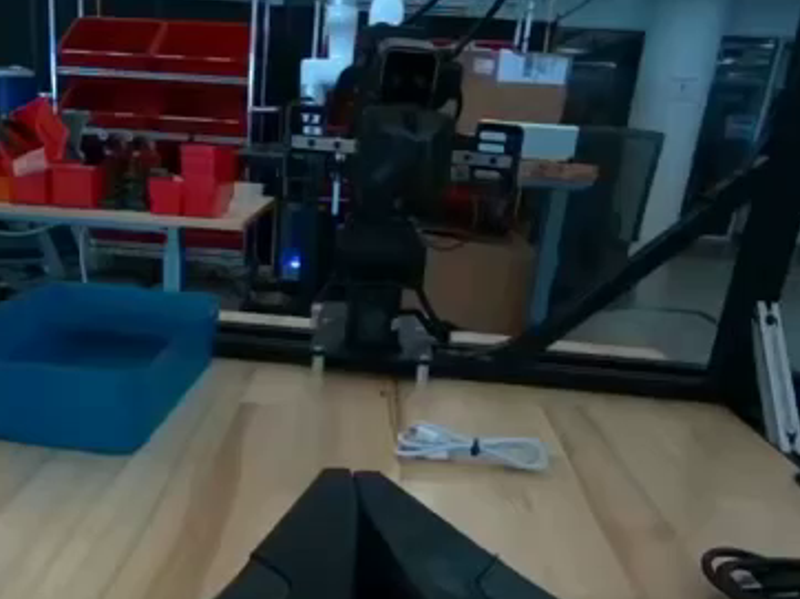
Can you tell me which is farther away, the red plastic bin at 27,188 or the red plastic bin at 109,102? The red plastic bin at 109,102
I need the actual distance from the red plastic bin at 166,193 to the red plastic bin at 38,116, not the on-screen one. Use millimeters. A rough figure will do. About 530 millimetres
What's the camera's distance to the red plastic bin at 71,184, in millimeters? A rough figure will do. About 2204 millimetres
